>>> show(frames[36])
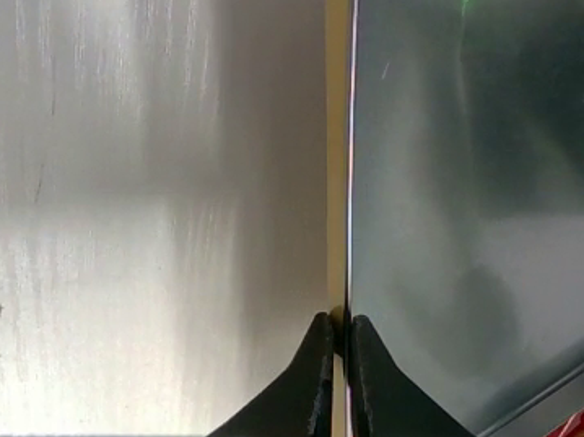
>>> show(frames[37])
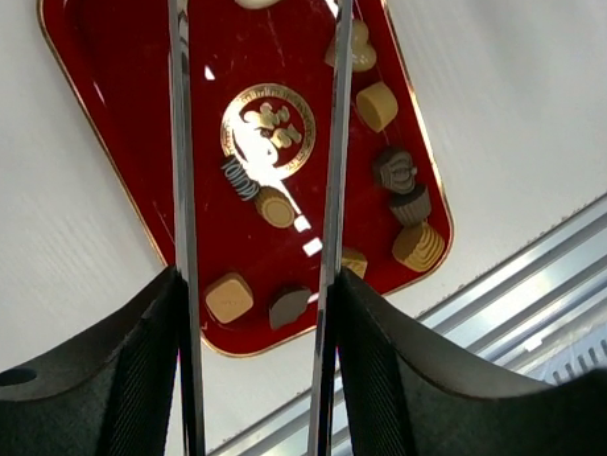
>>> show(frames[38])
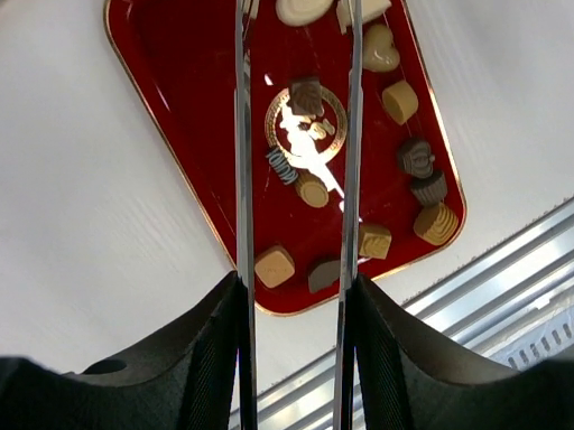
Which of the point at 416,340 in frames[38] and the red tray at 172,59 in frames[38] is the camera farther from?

My answer is the red tray at 172,59 in frames[38].

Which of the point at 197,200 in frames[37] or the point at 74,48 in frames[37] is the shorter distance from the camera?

Closer: the point at 74,48 in frames[37]

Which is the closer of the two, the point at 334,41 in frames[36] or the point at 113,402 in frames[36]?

It's the point at 334,41 in frames[36].

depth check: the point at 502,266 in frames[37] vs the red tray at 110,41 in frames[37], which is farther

The point at 502,266 in frames[37] sits farther back.

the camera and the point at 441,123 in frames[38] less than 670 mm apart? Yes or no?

yes

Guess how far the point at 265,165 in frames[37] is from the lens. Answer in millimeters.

Maybe 303 mm.

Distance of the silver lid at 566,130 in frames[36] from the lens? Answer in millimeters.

Maybe 194 mm.

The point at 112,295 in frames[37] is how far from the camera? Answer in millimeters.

Estimated at 310 mm.

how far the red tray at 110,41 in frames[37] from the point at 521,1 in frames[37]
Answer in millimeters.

Approximately 240 mm.

